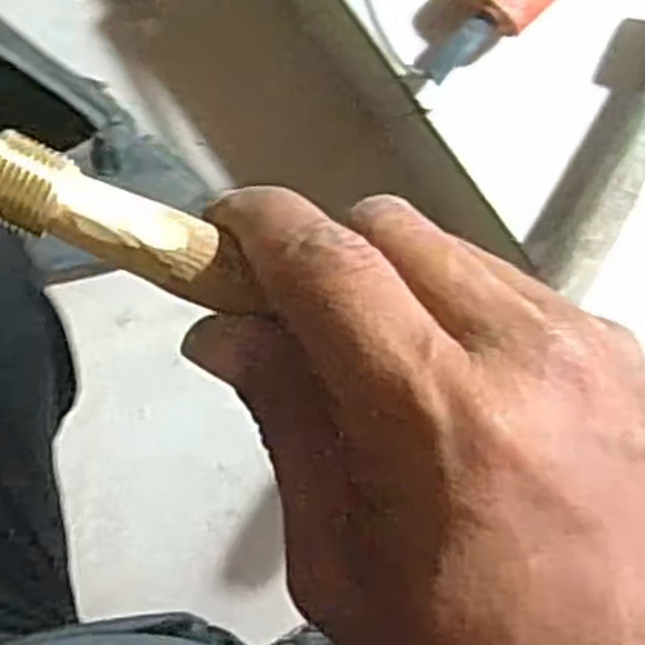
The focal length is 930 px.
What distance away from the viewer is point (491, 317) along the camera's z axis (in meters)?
0.192

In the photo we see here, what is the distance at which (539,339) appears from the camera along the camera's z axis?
0.615 ft

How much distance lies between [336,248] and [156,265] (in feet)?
0.142

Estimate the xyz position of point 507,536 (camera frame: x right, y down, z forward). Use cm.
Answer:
(3.4, 3.8, 17.9)

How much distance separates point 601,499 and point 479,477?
1.31 inches

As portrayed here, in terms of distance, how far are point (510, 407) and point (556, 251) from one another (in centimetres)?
39.3

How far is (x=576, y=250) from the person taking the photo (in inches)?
21.47

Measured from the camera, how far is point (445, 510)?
17.6 cm

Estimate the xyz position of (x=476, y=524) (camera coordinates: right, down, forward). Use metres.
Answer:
(0.028, 0.035, 0.175)

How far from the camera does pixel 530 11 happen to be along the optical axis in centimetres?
52.0

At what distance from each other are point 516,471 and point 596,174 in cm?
41.0

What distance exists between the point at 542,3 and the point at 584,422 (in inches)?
15.65

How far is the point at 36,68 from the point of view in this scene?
0.552 meters

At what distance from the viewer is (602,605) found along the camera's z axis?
0.192m

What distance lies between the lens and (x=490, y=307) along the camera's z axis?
0.636 feet

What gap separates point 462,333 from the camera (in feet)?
0.634

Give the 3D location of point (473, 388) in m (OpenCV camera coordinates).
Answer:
(0.028, 0.012, 0.179)

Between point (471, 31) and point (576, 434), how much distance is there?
393 mm
